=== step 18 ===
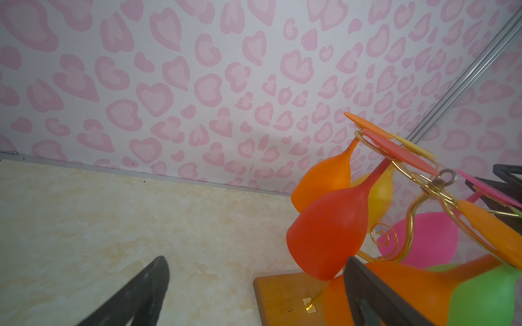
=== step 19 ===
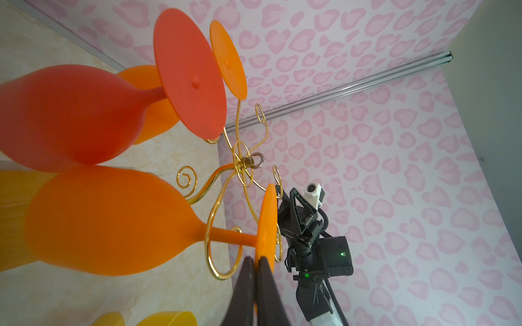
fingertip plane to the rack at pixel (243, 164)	5.6 inches.
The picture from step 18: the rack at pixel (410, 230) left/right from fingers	8.3 inches to the right.
